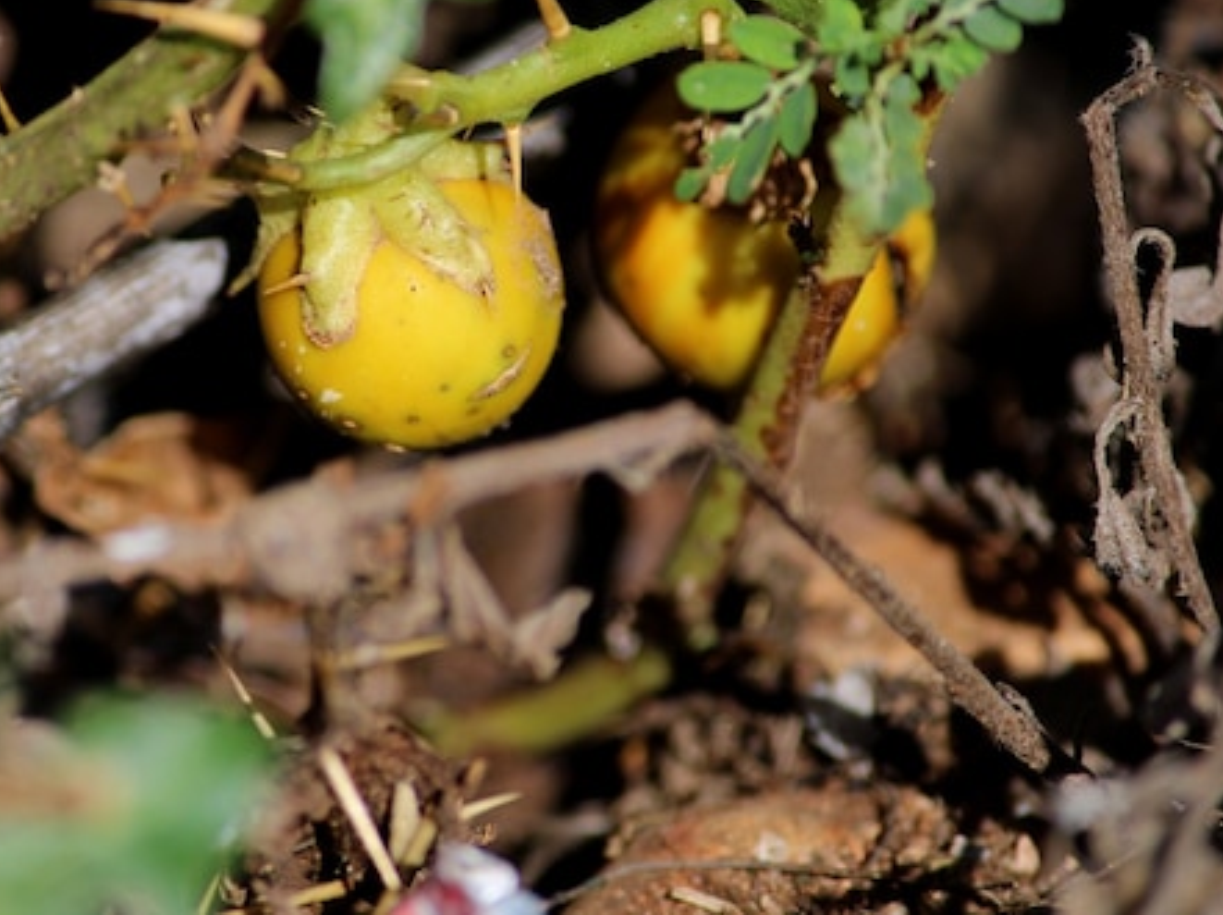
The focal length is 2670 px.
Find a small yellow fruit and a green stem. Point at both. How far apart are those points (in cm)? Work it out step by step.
Small yellow fruit: pixel (428, 331), depth: about 22.0 cm
Green stem: pixel (497, 87), depth: about 21.4 cm
Offset across the image: about 2.0 cm
Depth offset = 22.0 - 21.4 = 0.6 cm
Total distance = sqrt(offset across the image^2 + depth offset^2) = sqrt(2.0^2 + 0.6^2) = 2.1 cm
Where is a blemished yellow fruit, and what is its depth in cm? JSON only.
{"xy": [727, 267], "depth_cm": 23.8}
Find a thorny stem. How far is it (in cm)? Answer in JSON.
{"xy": [67, 142], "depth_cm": 21.5}
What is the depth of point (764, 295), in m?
0.237
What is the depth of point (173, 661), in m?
0.267
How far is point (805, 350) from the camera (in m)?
0.230
